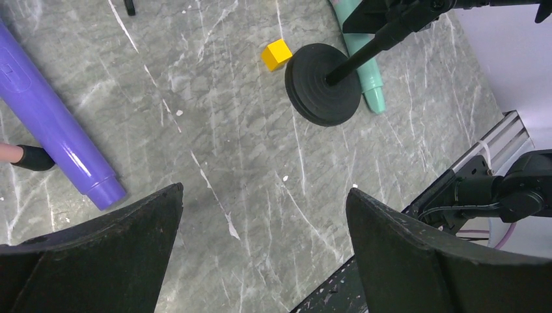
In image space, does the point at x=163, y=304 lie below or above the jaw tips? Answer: In the shot, the point at x=163, y=304 is below the jaw tips.
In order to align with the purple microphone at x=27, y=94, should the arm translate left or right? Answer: That's left.
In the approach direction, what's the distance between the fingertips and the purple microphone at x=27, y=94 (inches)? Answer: Looks like 3.9 inches.
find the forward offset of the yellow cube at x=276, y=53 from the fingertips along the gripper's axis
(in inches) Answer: Approximately 9.0 inches.
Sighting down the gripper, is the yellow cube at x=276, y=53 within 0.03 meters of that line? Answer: No.
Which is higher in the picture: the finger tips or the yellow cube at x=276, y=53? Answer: In the picture, the yellow cube at x=276, y=53 appears higher than the finger tips.
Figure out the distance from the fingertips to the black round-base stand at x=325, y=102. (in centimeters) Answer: The fingertips are 24.3 centimeters from the black round-base stand at x=325, y=102.
